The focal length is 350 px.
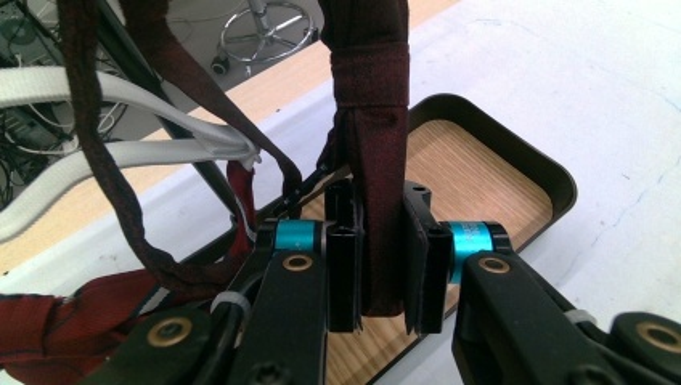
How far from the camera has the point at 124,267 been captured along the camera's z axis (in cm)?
20.5

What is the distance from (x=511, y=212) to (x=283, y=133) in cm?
15.5

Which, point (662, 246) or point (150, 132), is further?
point (150, 132)

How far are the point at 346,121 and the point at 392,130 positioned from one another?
0.012 meters

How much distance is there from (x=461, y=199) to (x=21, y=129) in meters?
1.361

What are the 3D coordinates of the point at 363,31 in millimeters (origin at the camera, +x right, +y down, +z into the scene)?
(6, -37, 79)

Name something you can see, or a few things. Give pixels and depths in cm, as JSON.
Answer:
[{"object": "tray", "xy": [514, 161], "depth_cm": 19.9}]

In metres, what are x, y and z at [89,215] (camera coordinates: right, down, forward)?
(-0.166, 0.016, 0.229)

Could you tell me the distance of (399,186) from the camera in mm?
91

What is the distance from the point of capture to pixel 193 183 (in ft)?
0.763

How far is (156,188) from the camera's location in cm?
23.3

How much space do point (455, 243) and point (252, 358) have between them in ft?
0.163

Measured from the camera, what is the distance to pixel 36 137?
108.1 centimetres

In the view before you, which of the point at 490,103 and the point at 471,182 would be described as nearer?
the point at 471,182

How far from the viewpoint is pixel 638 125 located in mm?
221

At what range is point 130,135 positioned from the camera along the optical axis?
1168mm

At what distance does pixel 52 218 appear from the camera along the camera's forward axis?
0.231 metres

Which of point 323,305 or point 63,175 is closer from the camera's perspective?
point 323,305
